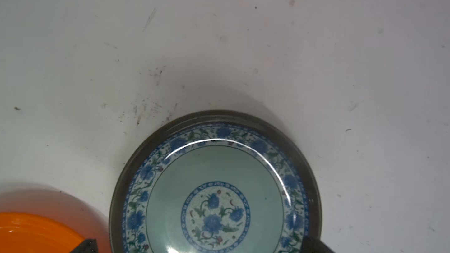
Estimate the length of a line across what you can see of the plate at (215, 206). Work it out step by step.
True size: about 15.0 cm
Edge pixels: (110, 215), (320, 215)
Size in the image = 320 - 110 = 210 px
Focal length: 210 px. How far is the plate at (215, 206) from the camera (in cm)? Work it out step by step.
Depth = focal length * true size / size in the image = 210 * 15.0 / 210 = 15.0 cm
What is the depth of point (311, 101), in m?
0.17
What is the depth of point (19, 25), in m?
0.15
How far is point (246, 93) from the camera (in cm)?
16.3
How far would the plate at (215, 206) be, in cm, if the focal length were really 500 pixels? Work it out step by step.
Depth = focal length * true size / size in the image = 500 * 15.0 / 210 = 35.7 cm
